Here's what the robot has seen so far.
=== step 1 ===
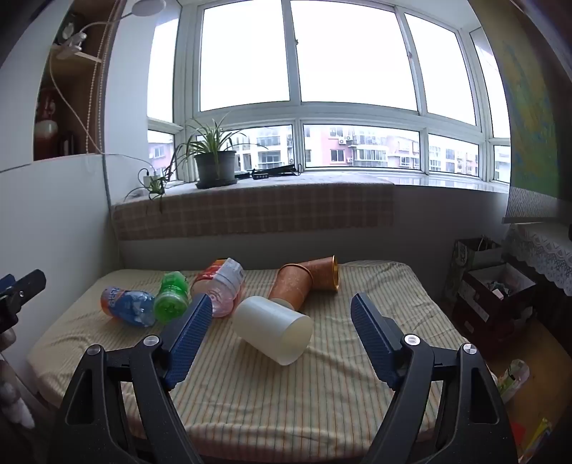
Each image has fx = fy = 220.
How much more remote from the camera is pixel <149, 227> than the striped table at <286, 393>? 39.9 cm.
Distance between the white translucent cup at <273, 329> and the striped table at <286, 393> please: 8.3 cm.
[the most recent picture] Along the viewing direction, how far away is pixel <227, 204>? 58.9 cm.
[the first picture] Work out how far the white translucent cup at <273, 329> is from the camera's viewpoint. 24.3 cm.
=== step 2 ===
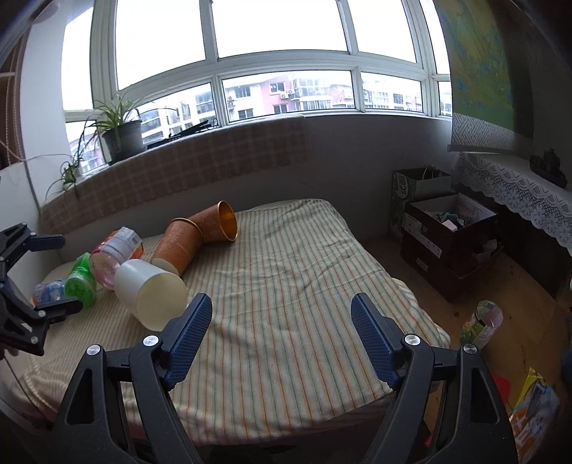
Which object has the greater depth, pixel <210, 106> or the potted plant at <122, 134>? Pixel <210, 106>.
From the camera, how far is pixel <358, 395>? 13.8 cm.
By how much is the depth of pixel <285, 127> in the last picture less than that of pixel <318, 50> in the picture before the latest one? 53.1 cm.
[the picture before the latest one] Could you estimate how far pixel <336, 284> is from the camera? 40.3 cm.
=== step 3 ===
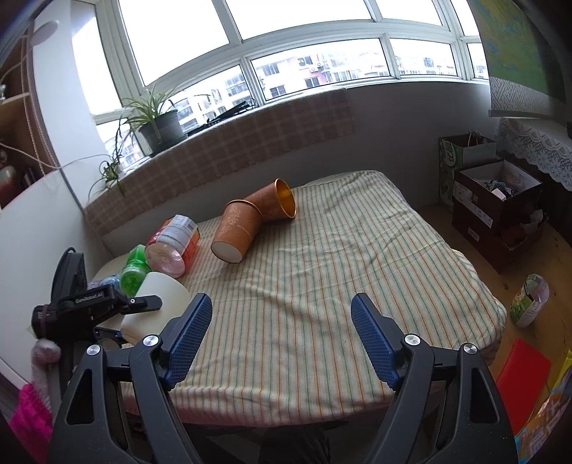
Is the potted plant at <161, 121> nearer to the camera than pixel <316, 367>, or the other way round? Pixel <316, 367>.
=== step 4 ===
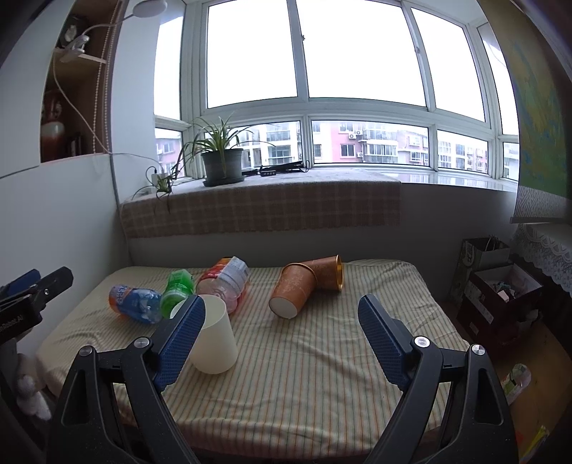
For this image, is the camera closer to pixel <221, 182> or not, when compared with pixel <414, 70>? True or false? True.
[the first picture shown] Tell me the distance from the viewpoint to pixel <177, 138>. 116.5 cm.
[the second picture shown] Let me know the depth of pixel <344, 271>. 27.5 cm.
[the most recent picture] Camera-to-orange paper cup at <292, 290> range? 34.9 cm.
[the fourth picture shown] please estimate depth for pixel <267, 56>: 103.3 cm.
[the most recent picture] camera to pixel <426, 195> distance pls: 54.9 cm.
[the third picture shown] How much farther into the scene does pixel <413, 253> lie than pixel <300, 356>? 4.8 cm.
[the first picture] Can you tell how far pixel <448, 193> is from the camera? 55.8 cm.
